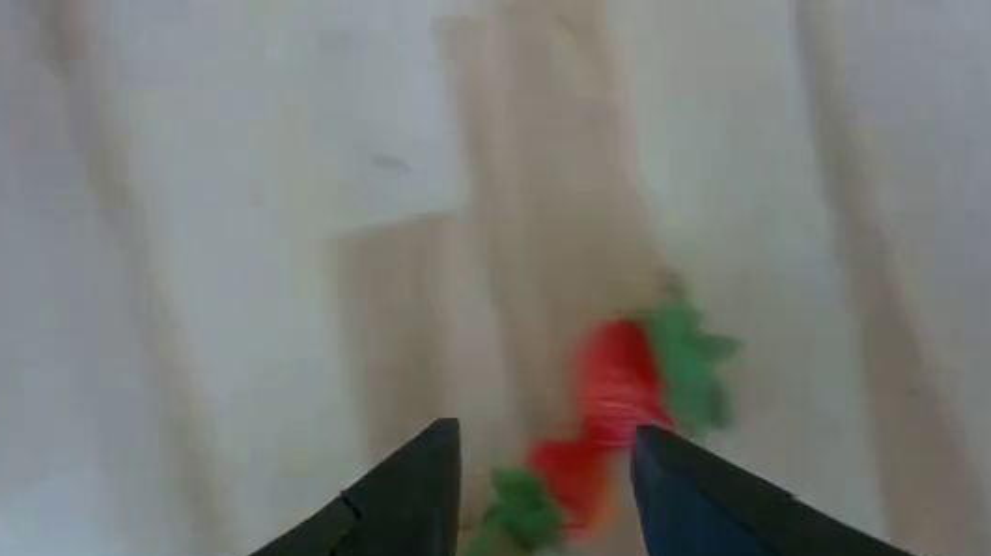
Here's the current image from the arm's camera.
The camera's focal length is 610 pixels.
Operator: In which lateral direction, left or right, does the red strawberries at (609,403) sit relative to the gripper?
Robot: From what I can see, right.
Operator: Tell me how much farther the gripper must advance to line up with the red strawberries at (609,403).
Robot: The red strawberries at (609,403): 1.4 in.
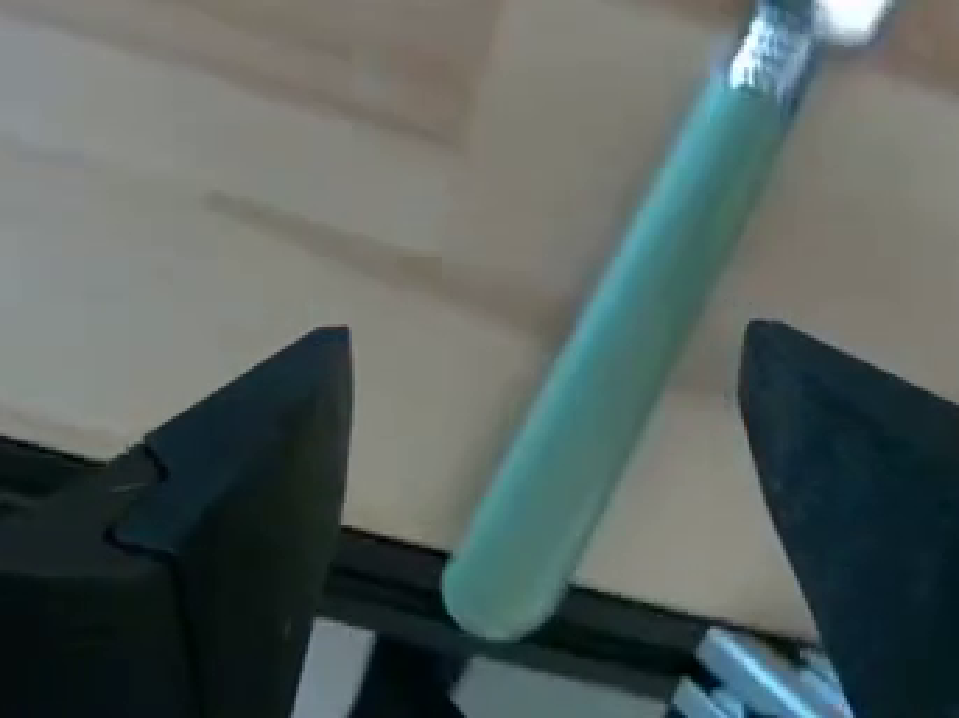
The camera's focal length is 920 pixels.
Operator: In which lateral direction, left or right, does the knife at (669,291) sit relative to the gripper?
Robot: From what I can see, right.
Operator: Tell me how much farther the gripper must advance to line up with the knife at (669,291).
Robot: The knife at (669,291): 1.4 in.
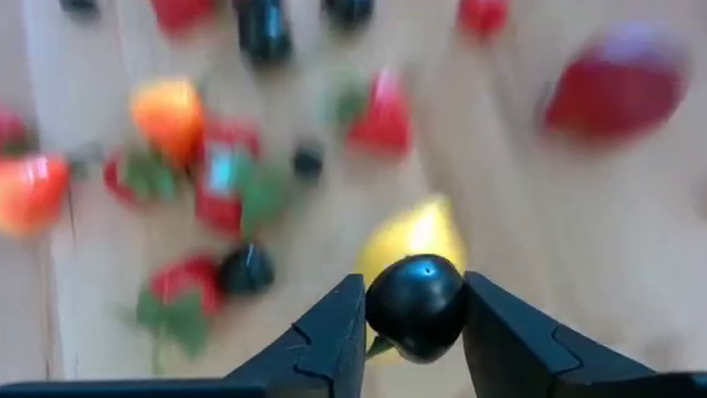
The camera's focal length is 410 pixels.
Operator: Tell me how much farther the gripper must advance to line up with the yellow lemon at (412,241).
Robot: The yellow lemon at (412,241): 2.0 in.
